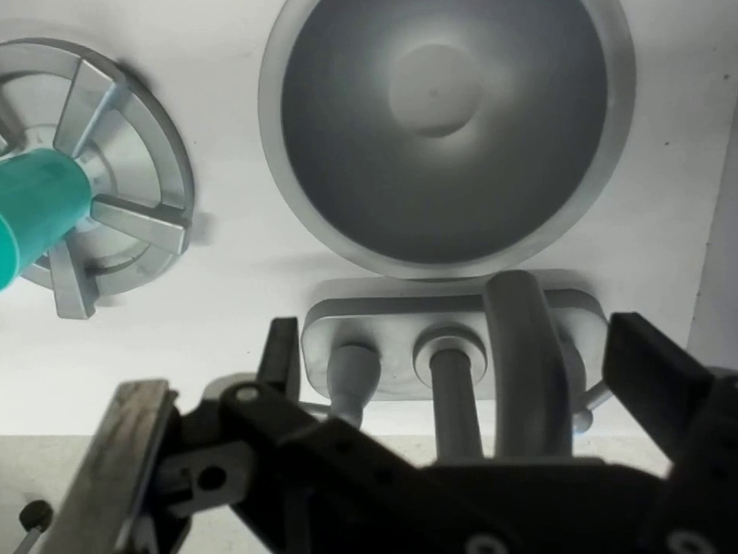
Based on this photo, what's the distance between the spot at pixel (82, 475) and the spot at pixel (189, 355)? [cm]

Looks like 24.5 centimetres.

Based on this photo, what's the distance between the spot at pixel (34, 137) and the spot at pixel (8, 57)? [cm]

Looks like 3.6 centimetres.

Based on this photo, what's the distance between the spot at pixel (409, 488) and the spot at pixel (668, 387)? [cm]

Looks like 8.2 centimetres.

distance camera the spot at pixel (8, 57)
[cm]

Estimated at 25.1 centimetres.

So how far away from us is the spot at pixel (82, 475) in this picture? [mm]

90 millimetres or so.

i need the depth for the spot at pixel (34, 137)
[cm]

Roughly 26.8 centimetres.

